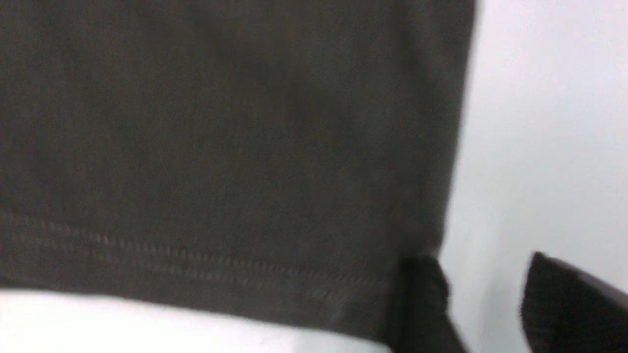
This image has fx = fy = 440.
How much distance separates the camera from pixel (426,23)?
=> about 14 centimeters
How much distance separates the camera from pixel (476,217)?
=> about 16 centimeters
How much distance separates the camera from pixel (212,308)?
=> about 16 centimeters
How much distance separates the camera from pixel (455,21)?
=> about 14 centimeters
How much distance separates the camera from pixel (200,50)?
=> about 14 centimeters
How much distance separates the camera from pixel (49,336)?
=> about 16 centimeters
